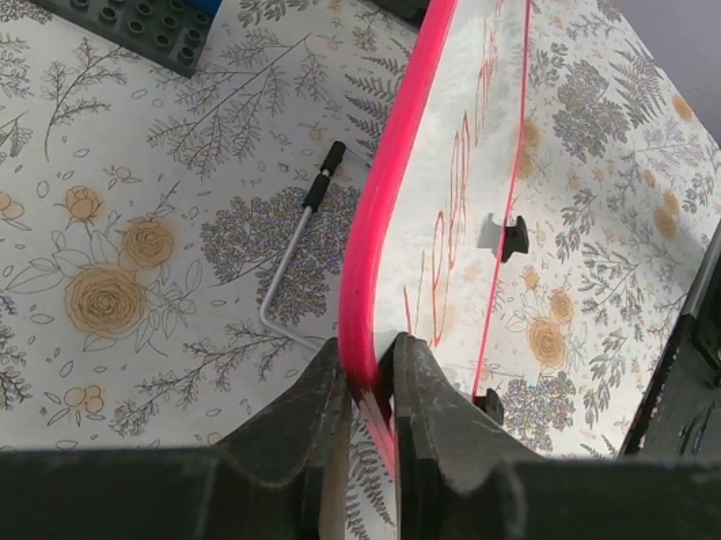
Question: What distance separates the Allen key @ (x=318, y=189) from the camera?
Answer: 39.5 centimeters.

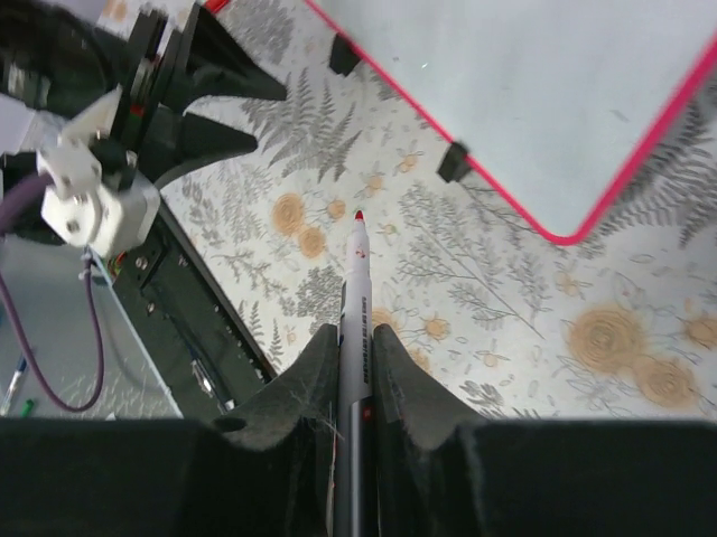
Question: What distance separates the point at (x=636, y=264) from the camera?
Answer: 30.4 centimeters.

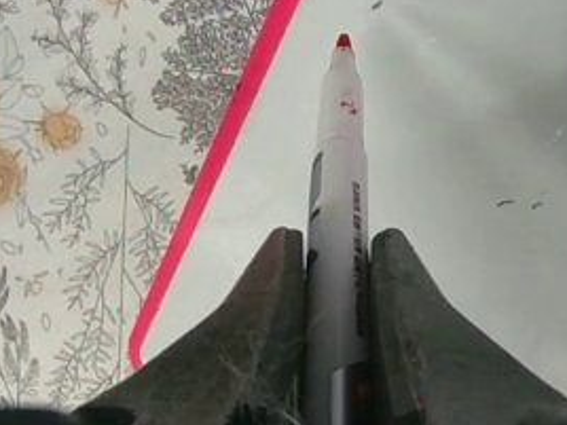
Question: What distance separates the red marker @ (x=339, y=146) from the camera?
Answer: 16.2 centimeters.

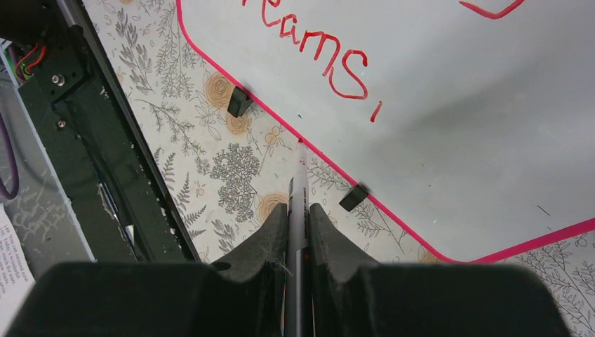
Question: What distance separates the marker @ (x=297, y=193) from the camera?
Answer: 15.0 centimeters.

